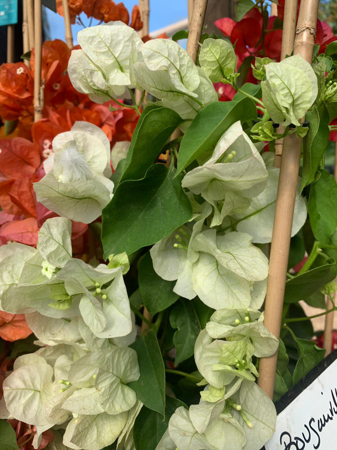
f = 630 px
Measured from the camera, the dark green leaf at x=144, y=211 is 35 centimeters away.
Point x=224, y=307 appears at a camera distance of 35 centimeters.
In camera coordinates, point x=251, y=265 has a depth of 35 centimeters.
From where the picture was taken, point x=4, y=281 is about 37 centimeters away.
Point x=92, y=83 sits 38 centimeters from the camera.
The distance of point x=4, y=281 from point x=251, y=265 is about 15 centimeters.
